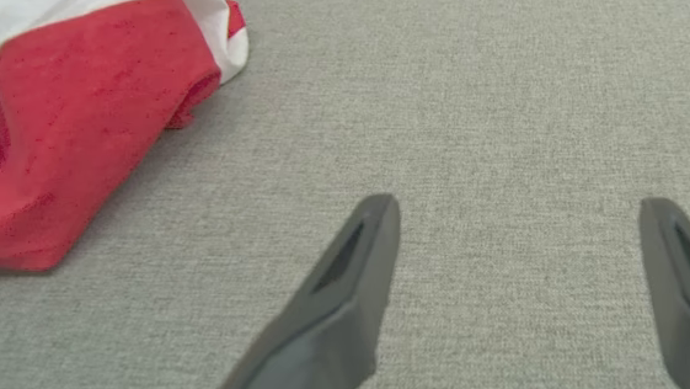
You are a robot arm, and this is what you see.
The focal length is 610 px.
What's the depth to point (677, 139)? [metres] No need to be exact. ~0.22 m
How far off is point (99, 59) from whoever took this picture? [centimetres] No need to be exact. ~24 cm
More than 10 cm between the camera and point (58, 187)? yes
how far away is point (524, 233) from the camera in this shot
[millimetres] ~202 mm
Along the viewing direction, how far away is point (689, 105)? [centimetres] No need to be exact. ~23 cm
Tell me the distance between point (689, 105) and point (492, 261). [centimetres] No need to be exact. ~12 cm
